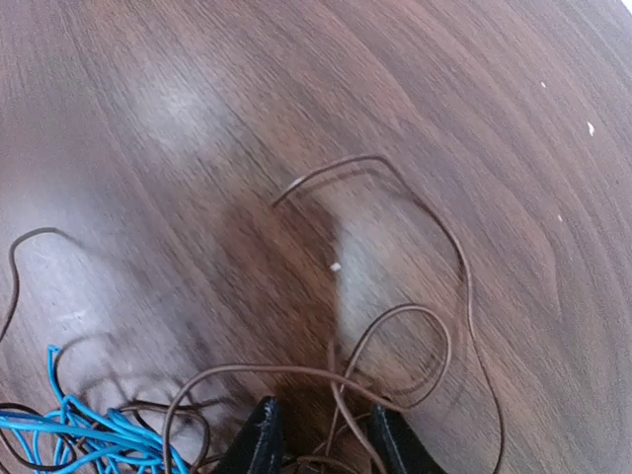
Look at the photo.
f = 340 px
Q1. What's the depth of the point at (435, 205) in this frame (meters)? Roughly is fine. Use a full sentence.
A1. In camera coordinates, the point at (435, 205) has a depth of 0.10 meters.

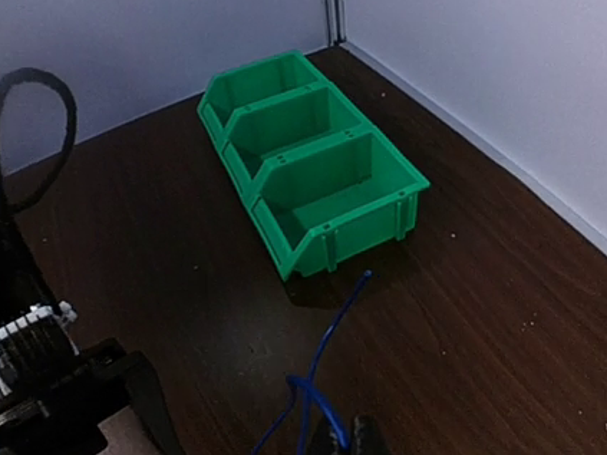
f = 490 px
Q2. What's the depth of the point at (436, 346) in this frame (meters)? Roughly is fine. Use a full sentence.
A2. In camera coordinates, the point at (436, 346) has a depth of 0.46 meters.

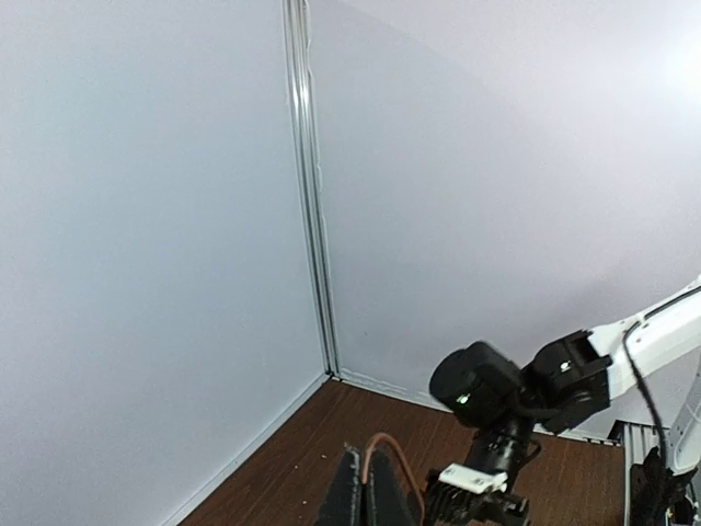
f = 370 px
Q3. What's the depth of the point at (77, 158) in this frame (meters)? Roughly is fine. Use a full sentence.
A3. In camera coordinates, the point at (77, 158) has a depth of 0.36 meters.

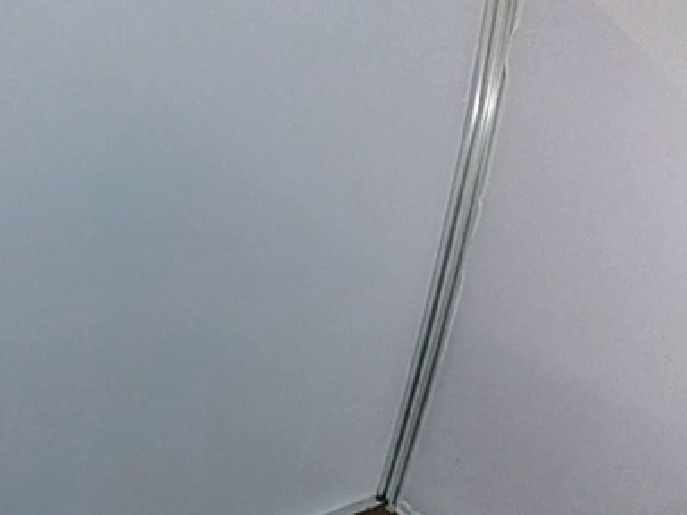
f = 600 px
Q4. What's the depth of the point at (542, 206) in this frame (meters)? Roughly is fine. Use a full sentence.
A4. In camera coordinates, the point at (542, 206) has a depth of 0.80 meters.

